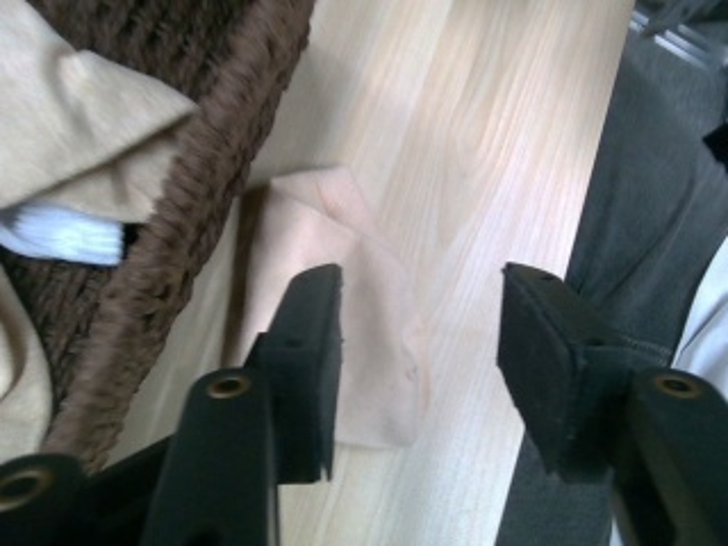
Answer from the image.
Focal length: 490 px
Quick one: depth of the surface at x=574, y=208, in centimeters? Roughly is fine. Around 26 cm.
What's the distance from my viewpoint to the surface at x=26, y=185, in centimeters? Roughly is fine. It's 17 cm away.
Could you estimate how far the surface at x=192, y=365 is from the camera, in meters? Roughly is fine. Close to 0.20 m.
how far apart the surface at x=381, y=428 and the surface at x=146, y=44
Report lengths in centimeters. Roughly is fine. Best guess: 19 cm.
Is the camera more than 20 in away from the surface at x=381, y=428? No.
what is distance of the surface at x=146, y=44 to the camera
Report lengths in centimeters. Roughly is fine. The surface at x=146, y=44 sits about 20 cm away.
